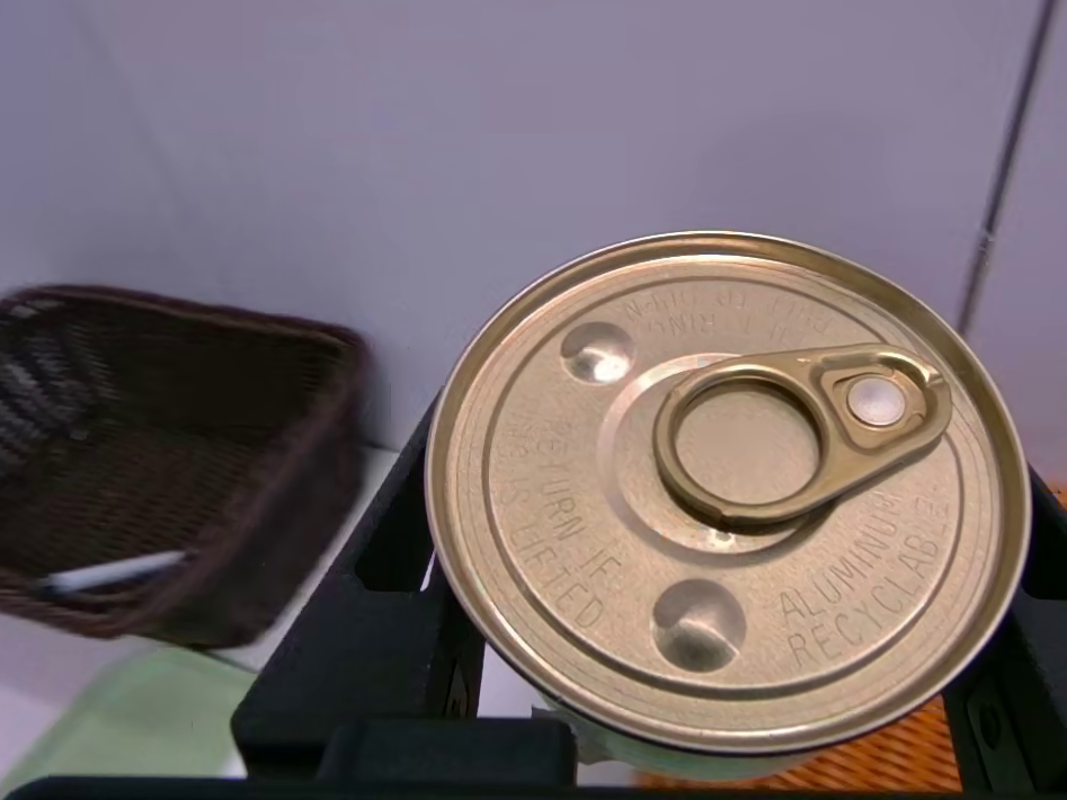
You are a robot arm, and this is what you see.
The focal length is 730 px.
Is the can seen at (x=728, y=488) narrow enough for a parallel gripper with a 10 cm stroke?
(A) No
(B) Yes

(B) Yes

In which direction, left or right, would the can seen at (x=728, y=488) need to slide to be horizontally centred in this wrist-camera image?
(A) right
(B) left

(B) left

